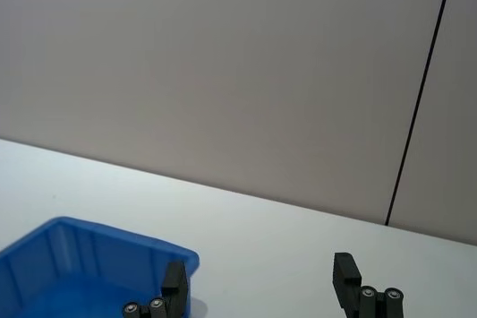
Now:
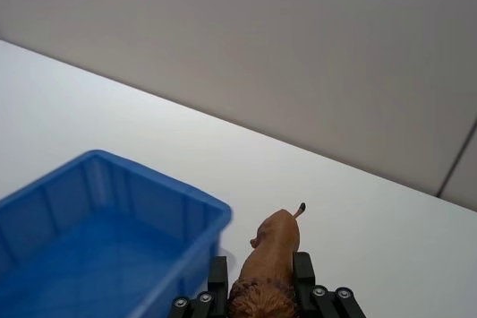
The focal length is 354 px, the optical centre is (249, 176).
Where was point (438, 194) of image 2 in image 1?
[387, 223]
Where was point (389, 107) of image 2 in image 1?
[330, 151]
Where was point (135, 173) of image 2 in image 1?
[101, 234]
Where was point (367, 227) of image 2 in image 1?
[327, 261]
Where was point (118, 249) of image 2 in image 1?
[87, 313]
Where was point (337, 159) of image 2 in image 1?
[293, 203]
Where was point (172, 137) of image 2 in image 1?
[133, 201]
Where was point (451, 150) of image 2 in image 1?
[389, 182]
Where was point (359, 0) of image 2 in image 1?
[289, 63]
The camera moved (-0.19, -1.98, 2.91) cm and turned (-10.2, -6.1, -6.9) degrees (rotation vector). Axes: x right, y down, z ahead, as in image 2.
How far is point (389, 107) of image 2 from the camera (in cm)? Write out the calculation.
Match in image 1: (330, 151)
Lens distortion: small
Corrected for the turn = (330, 151) rotated by (10.2, 6.1, 6.9) degrees = (380, 97)
Shift in y = 97 - 107 = -10 px
Pixels from centre = 97 - 176 = -79 px
Depth = (focal length * move down - pixels from centre * move ahead) / shift = (354 * (-1.98) - (-79) * 2.91) / (-10) = (-700.92 - (-229.89)) / (-10) = -471.03 / (-10) = 47.1 cm
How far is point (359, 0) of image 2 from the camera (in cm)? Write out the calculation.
Match in image 1: (289, 63)
Lens distortion: small
Corrected for the turn = (289, 63) rotated by (10.2, 6.1, 6.9) degrees = (351, -6)
Shift in x = 351 - 359 = -8 px, too small to triangulate
Depth by eye ≈ 42.6 cm
